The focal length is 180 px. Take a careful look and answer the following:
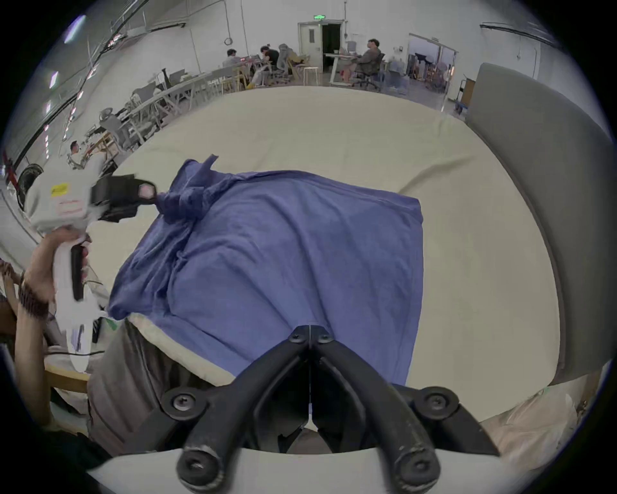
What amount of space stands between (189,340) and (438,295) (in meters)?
0.360

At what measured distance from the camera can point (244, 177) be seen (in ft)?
1.178

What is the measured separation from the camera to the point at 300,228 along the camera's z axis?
0.279 m

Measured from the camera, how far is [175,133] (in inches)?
25.22

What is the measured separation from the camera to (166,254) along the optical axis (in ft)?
0.837

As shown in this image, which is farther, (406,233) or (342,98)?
(342,98)

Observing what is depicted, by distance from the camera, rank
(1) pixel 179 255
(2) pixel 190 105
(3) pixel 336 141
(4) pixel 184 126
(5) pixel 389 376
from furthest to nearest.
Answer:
(2) pixel 190 105 → (4) pixel 184 126 → (3) pixel 336 141 → (1) pixel 179 255 → (5) pixel 389 376

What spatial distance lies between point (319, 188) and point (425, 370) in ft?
1.110

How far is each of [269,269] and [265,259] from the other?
0.72 inches

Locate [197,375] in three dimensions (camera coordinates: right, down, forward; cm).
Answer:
(-15.3, 17.7, 18.0)

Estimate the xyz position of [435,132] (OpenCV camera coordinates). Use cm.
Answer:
(51.8, -46.6, 52.6)

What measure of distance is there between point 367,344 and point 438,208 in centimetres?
29.3

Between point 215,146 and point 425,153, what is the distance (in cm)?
63.6

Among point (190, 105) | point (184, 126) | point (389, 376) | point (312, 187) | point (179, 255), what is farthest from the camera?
point (190, 105)

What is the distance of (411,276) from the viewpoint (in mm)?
233

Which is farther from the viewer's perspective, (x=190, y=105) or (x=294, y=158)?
(x=190, y=105)

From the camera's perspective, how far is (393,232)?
271mm

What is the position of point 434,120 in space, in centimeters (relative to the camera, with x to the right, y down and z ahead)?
(63.5, -63.9, 62.5)

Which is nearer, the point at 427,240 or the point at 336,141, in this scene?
the point at 427,240

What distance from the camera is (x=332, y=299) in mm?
223

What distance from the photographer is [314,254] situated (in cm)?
25.7

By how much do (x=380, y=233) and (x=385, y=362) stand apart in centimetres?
18.5

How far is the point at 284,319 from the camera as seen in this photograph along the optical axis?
214 mm
